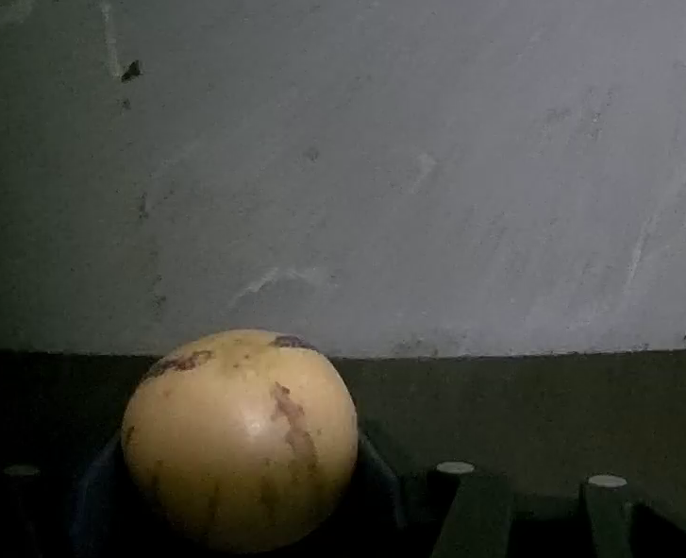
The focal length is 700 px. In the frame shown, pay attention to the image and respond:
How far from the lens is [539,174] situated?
18.4 centimetres

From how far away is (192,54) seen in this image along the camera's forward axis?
0.523 ft

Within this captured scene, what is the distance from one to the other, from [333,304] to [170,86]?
0.077 m

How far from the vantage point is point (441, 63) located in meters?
0.165

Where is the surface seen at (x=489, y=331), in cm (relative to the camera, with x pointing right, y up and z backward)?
(4.5, -1.6, -21.3)

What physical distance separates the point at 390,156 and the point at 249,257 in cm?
4.7

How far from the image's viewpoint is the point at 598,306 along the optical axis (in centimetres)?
21.1

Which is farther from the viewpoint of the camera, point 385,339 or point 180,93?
point 385,339

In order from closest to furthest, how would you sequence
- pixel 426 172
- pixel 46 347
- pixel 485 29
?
pixel 485 29
pixel 426 172
pixel 46 347

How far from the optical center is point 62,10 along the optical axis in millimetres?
149

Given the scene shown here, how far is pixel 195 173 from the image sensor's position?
0.178 meters

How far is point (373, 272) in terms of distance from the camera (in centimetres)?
19.9

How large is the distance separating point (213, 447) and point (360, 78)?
3.73 inches

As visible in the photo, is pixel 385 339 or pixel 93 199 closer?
pixel 93 199

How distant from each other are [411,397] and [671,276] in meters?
0.093

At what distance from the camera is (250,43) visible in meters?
0.159

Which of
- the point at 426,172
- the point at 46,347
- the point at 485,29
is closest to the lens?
the point at 485,29

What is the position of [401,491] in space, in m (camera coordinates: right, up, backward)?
(0.010, -0.034, -0.112)

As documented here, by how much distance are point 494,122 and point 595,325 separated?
0.078 meters

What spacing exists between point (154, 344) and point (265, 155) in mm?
70

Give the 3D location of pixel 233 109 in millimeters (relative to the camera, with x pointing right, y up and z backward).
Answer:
(-26, 41, -169)

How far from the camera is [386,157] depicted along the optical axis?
0.180m

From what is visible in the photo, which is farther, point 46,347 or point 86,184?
point 46,347
